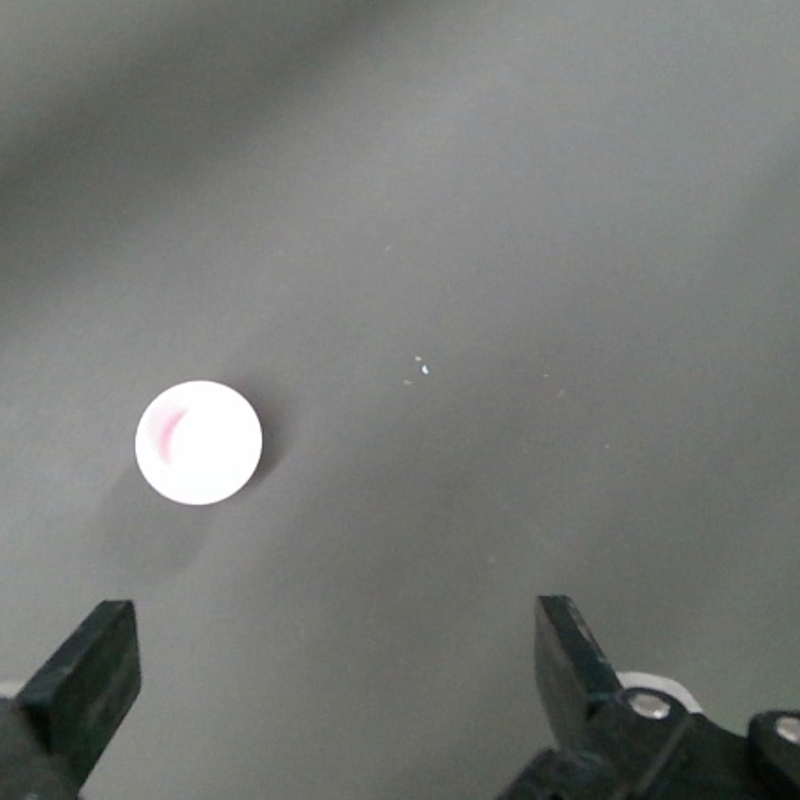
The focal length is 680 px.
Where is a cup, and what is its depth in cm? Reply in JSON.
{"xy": [199, 443], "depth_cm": 49.7}
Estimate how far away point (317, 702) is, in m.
0.516
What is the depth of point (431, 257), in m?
0.571
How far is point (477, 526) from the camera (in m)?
0.563
